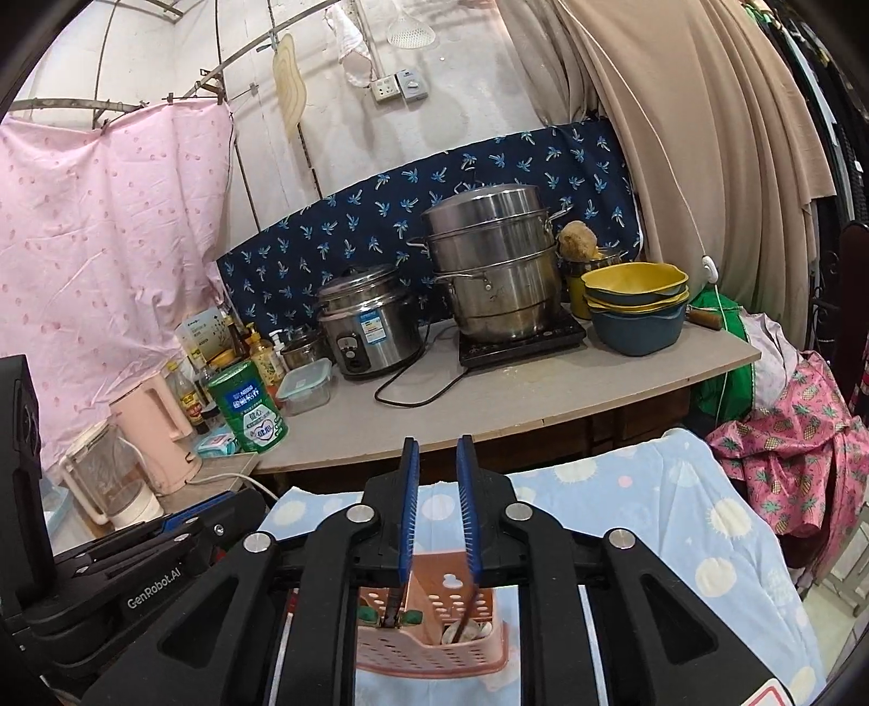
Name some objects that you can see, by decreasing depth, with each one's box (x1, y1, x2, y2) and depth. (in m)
- silver rice cooker: [317, 264, 421, 380], 0.789 m
- clear plastic container: [276, 358, 332, 416], 0.764 m
- blue plastic basin: [591, 302, 688, 356], 0.549 m
- pink electric kettle: [110, 373, 202, 495], 0.504 m

